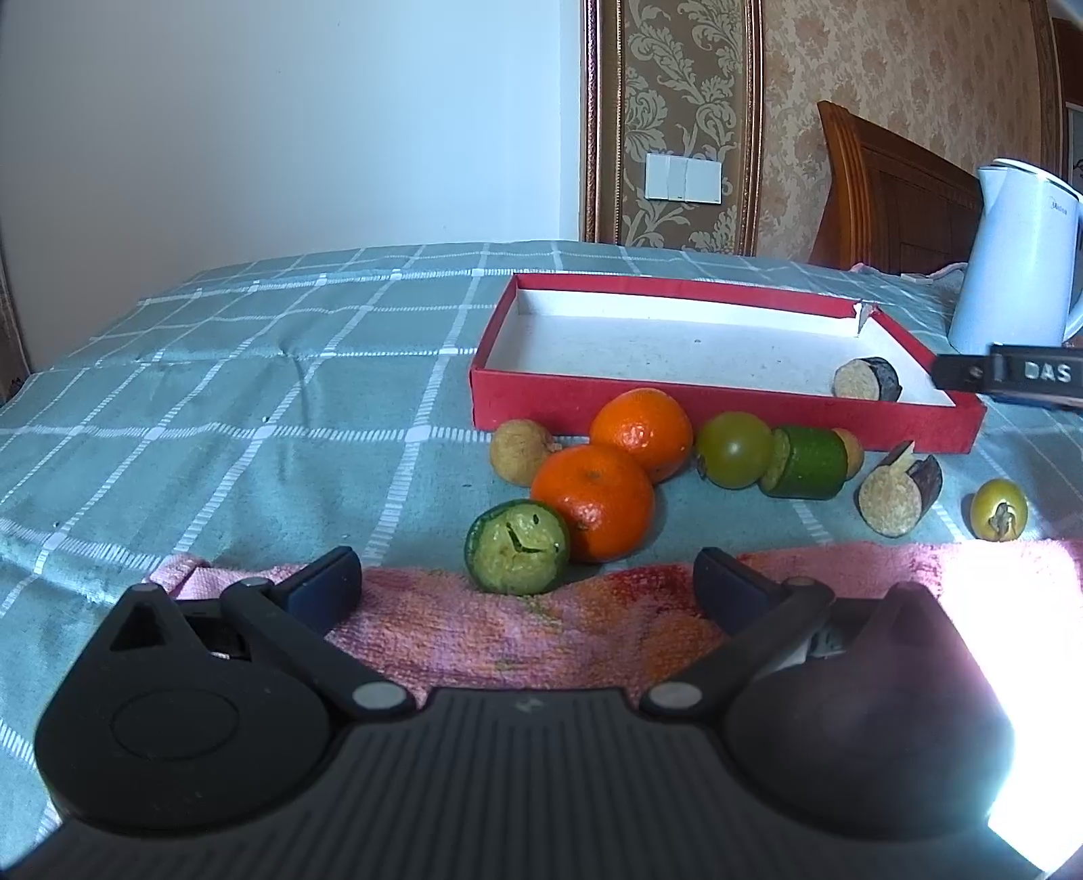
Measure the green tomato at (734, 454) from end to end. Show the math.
Physical size ≈ 3.4 cm
Edge pixels: (734, 411), (734, 489)
Size in pixels = 489 - 411 = 78 px
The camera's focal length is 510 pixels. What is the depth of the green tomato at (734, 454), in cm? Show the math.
Depth = focal length · physical size / size in pixels = 510 · 3.4 / 78 = 22.2 cm
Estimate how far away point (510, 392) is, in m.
0.238
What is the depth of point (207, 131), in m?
0.660
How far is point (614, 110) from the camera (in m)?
0.751
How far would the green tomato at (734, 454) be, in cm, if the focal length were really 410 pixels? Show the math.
Depth = focal length · physical size / size in pixels = 410 · 3.4 / 78 = 17.9 cm
